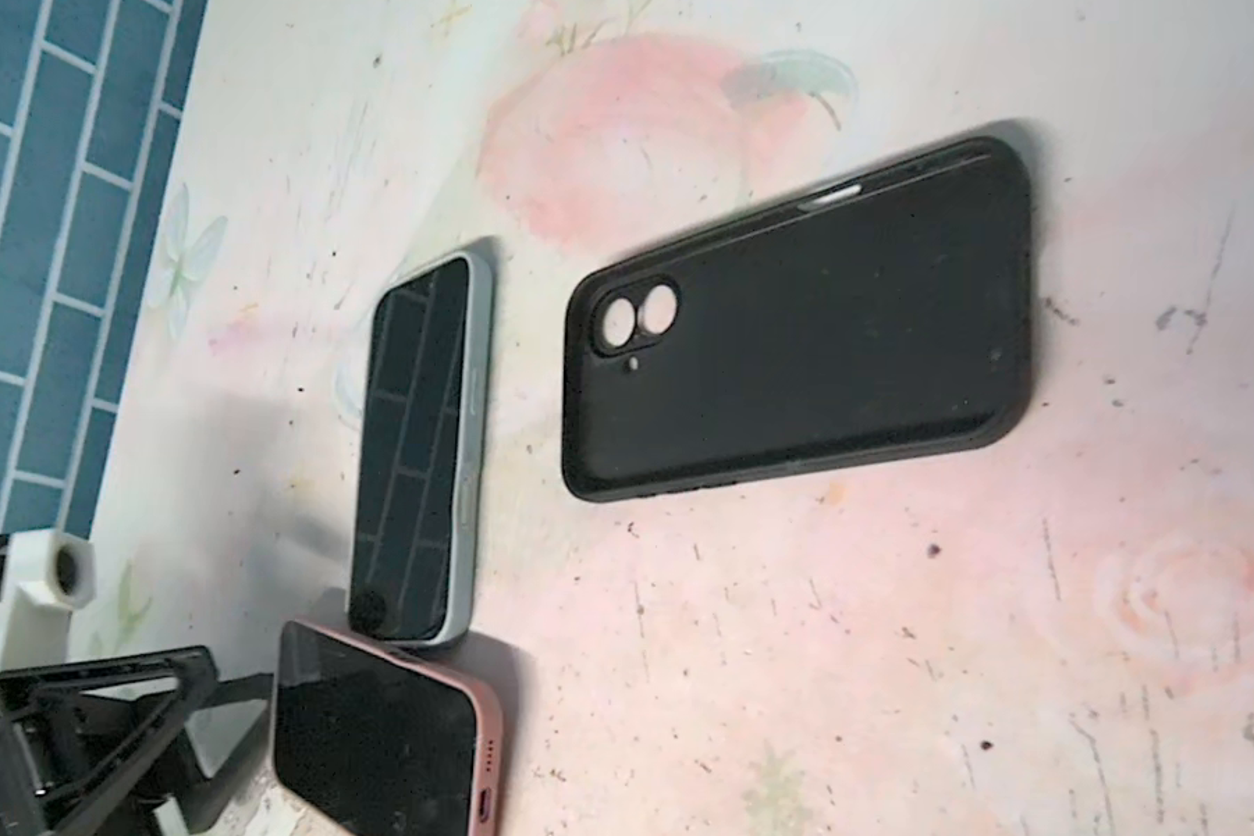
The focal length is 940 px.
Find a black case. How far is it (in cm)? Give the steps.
Location: (841, 351)
Opposite edges: (777, 202), (817, 469)
Size in pixels = sqrt((817 - 777)^2 + (469 - 202)^2) = 270 px
True size ≈ 7.9 cm
Depth = focal length * true size / size in pixels = 940 * 7.9 / 270 = 27.5 cm
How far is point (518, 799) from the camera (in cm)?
32.7
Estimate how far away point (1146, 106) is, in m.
0.219
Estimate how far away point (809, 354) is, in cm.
26.8
